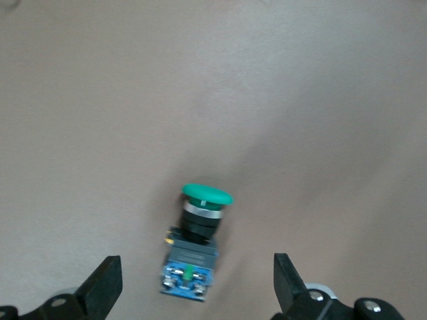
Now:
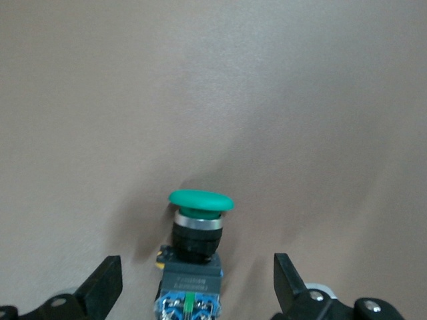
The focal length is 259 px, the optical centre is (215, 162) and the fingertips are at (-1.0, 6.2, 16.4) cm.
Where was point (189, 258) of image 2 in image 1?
[192, 238]
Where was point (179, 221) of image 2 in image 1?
[188, 208]
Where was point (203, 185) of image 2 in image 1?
[209, 182]
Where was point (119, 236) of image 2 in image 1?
[137, 214]
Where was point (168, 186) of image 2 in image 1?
[182, 179]
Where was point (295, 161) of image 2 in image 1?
[298, 164]
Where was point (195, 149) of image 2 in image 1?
[206, 151]
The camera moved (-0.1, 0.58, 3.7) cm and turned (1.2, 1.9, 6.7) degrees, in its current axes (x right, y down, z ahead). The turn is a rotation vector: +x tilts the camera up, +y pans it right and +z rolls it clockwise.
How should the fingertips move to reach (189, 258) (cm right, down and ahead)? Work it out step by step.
Match in image 1: (192, 238)
Lens distortion: small
With the camera's turn undone = (192, 238) rotated by (-1.2, -1.9, -6.7) degrees = (193, 247)
Disparity in y = 247 - 258 = -11 px
Pixels from centre = 247 - 162 = 85 px
Depth = (focal length * move down - pixels from centre * move ahead) / disparity = (259 * 0.58 - 85 * 3.7) / (-11) = (150.22 - 314.5) / (-11) = -164.28 / (-11) = 14.9 cm
Right of the camera = (x - centre x) * depth / focal length = (189 - 215) * 14.9 / 259 = -1.5 cm
Down from the camera = (y - centre y) * depth / focal length = (258 - 162) * 14.9 / 259 = 5.5 cm
Offset = (right, down, depth) - fingertips = (-1.5, 5.5, 14.9) - (-1.0, 6.2, 16.4) = (-0.5, -0.7, -1.5) cm
Is that point where the fingertips would close? yes
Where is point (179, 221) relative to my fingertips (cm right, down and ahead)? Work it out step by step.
Match in image 1: (188, 208)
Lens distortion: small
With the camera's turn undone = (188, 208) rotated by (-1.2, -1.9, -6.7) degrees = (185, 217)
Disparity in x = 185 - 179 = 6 px, too small to triangulate
Depth ~ 14.5 cm
Right of the camera = (x - centre x) * depth / focal length = (179 - 215) * 14.5 / 259 = -2.0 cm
Down from the camera = (y - centre y) * depth / focal length = (221 - 162) * 14.5 / 259 = 3.3 cm
Offset = (right, down, depth) - fingertips = (-2.0, 3.3, 14.5) - (-1.0, 6.2, 16.4) = (-1.0, -2.9, -1.9) cm
Is that point where the fingertips would close? no
